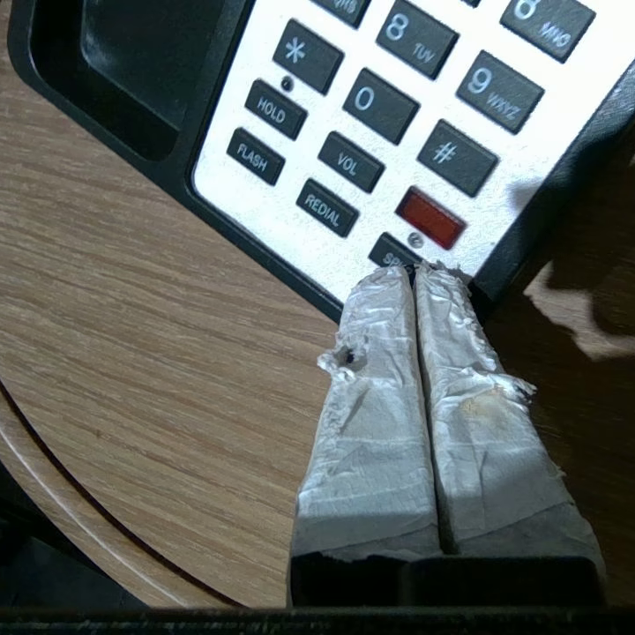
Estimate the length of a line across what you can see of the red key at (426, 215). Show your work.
True size: about 1.4 cm
Opposite edges: (403, 198), (457, 238)
Size in the image = sqrt((457 - 403)^2 + (238 - 198)^2) = 67 px
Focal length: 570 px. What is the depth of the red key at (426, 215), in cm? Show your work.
Distance from the camera = focal length * true size / size in the image = 570 * 1.4 / 67 = 11.9 cm
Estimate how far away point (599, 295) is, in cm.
14.2
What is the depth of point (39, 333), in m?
0.211
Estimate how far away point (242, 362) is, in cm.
18.2
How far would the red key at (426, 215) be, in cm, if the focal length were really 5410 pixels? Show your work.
Distance from the camera = focal length * true size / size in the image = 5410 * 1.4 / 67 = 113.0 cm
